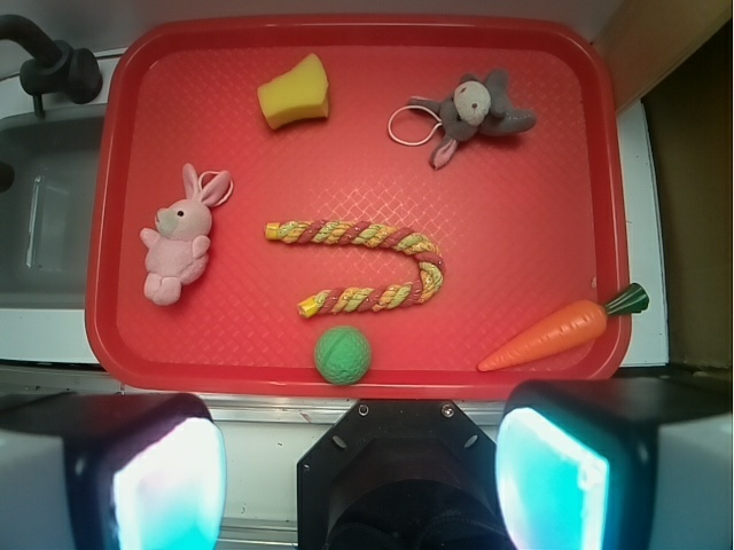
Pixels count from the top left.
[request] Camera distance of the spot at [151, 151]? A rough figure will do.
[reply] approximately 0.31 m
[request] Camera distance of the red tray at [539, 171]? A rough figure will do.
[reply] approximately 0.30 m
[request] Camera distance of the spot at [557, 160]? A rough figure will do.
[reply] approximately 0.30 m
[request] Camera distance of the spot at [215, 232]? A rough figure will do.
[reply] approximately 0.30 m
